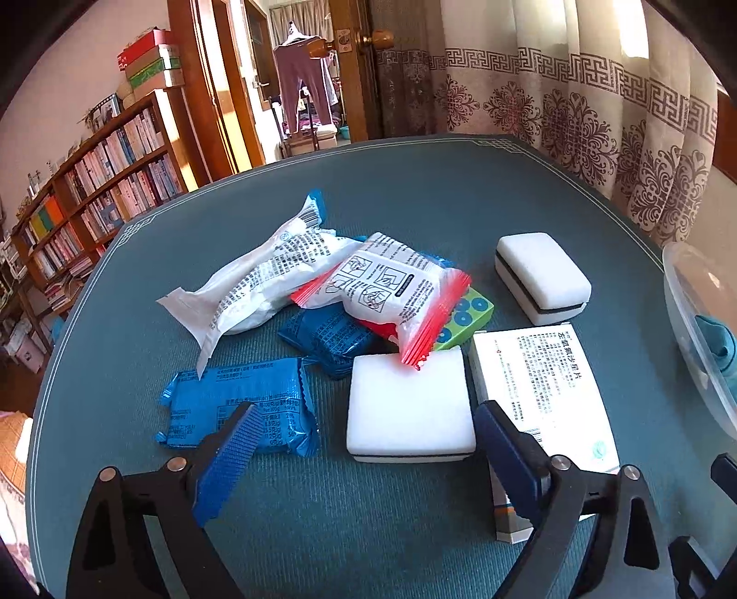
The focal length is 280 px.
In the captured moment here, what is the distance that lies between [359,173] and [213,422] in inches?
12.10

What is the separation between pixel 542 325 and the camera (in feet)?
0.505

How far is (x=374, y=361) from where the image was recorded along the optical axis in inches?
4.77

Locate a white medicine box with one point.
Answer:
(539, 383)

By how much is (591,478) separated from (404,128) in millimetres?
908

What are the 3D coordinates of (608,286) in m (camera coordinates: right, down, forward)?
(0.192, -0.030, 0.169)

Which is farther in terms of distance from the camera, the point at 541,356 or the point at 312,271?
the point at 312,271

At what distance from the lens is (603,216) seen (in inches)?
9.11

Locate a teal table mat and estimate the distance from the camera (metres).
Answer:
(415, 194), 0.265 metres

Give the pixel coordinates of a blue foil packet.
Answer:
(231,401)

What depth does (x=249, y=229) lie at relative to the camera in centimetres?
25.8

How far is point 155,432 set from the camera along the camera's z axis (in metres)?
0.133

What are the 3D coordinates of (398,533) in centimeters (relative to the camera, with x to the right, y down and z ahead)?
(1.2, 9.0, 9.8)

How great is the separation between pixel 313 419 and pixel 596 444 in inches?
5.16

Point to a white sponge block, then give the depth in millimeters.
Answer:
[410, 406], 108 millimeters

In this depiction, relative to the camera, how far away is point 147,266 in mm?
254

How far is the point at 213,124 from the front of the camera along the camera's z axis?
0.887 metres

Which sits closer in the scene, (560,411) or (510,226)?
(560,411)

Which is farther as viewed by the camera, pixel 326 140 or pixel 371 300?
pixel 326 140

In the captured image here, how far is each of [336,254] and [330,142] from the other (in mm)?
3183

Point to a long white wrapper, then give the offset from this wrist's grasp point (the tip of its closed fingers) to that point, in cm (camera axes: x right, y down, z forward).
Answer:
(258, 286), offset (-6.4, -5.6, 2.1)

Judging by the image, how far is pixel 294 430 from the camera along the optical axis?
114mm
